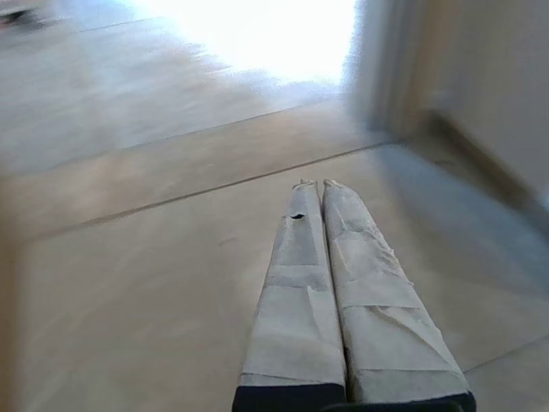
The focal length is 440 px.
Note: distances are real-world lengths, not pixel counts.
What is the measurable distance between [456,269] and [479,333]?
0.147 m

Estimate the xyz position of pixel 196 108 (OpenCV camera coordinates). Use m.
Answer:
(-0.238, -0.298, 1.363)

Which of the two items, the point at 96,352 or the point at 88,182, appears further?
the point at 88,182

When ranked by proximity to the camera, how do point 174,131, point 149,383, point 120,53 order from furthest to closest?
point 120,53
point 174,131
point 149,383

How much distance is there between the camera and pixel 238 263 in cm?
95.1

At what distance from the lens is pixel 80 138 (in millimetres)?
1280

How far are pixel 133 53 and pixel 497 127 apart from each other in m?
1.259

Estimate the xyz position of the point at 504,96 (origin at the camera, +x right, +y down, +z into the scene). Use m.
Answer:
(0.512, -0.243, 0.976)

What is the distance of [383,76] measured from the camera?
1131 millimetres

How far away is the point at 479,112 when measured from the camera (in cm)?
106.1

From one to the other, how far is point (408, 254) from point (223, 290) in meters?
0.403

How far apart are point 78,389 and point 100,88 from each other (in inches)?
40.10

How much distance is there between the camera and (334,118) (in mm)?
1304

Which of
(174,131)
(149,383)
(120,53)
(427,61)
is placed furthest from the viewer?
(120,53)

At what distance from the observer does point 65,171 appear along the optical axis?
1.181 m

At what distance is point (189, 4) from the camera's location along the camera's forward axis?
6.282ft

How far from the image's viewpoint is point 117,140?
126.8 cm

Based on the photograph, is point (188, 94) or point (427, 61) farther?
point (188, 94)

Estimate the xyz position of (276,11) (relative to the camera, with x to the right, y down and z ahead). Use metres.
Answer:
(0.008, -0.805, 1.840)

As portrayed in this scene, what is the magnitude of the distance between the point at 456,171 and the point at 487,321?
433 millimetres

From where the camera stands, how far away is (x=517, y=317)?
32.79 inches

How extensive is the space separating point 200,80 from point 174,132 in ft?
0.954

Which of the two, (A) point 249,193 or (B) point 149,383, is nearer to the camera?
(B) point 149,383
